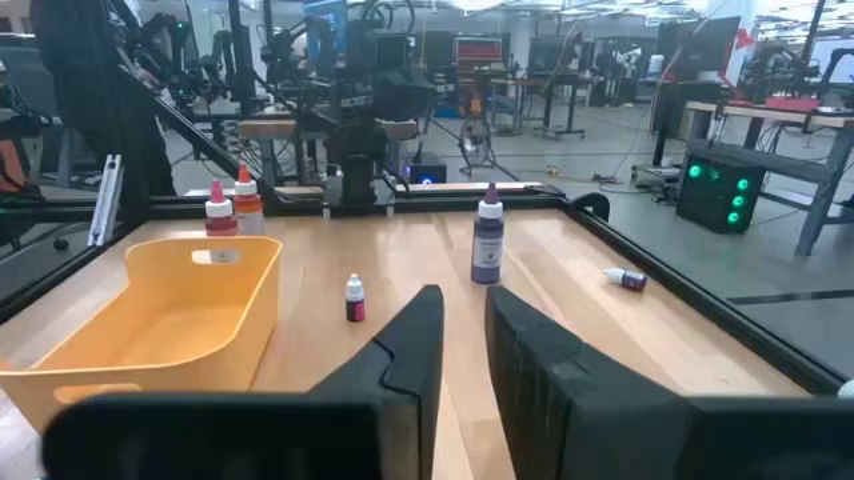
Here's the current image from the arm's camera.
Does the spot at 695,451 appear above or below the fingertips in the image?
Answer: below
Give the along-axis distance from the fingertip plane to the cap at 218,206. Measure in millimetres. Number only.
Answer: 367
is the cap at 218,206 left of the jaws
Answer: yes
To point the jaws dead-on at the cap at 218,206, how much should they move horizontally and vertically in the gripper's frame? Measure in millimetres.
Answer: left: 243 and down: 78
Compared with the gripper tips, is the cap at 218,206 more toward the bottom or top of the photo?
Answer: top
